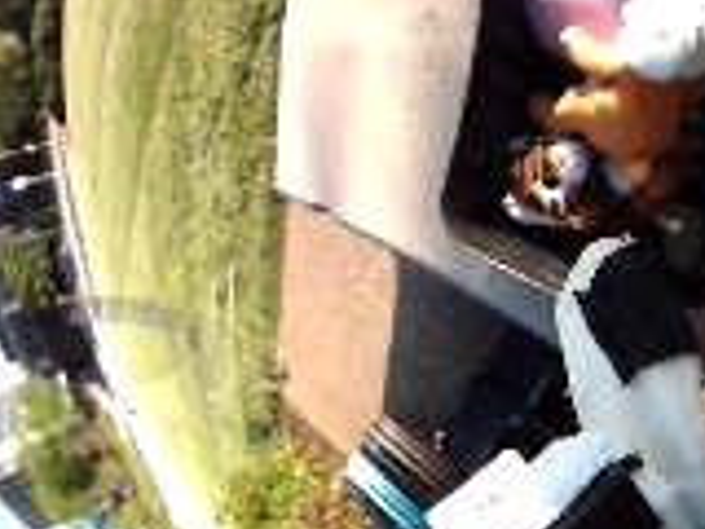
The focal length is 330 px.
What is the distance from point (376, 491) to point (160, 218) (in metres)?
3.098

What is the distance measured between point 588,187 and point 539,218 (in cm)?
5.4

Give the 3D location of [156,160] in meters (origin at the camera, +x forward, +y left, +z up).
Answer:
(2.528, 1.646, 0.929)

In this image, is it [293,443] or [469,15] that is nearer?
[469,15]

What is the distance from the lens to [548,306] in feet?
1.279

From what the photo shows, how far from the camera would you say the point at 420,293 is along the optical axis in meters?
1.143

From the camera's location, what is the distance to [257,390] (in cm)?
226.6

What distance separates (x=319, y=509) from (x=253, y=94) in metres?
2.255

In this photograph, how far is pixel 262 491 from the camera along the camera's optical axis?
1717 mm

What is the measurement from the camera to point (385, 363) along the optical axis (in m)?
1.348

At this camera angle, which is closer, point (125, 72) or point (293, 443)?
point (293, 443)

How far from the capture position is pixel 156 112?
231.0cm

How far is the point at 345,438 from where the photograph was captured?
5.575 ft

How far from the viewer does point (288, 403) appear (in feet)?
6.700

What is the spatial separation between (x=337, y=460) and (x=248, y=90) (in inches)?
82.28

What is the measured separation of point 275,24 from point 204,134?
87.9cm

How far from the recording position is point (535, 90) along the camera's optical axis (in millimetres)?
325

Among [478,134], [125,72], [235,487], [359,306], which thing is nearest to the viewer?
[478,134]

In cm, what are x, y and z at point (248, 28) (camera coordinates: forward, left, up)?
(133.5, 44.4, 111.2)

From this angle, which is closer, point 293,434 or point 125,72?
point 293,434

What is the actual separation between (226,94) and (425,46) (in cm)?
153.7

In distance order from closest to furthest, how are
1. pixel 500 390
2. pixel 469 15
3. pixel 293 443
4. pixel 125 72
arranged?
pixel 469 15 < pixel 500 390 < pixel 293 443 < pixel 125 72

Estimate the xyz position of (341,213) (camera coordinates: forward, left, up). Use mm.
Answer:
(583, 18, 89)
